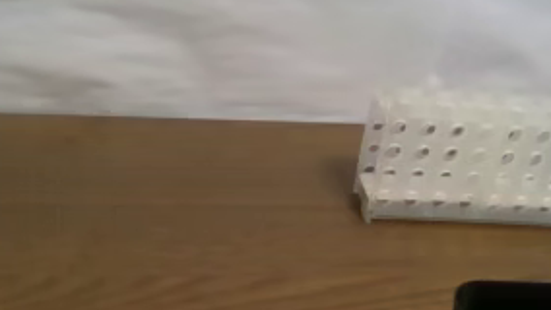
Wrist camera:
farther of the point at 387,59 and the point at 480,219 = the point at 387,59
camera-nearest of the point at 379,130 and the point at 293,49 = the point at 379,130
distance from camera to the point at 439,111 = 47.0 centimetres
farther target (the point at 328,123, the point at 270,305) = the point at 328,123
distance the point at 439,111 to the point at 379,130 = 4.5 centimetres
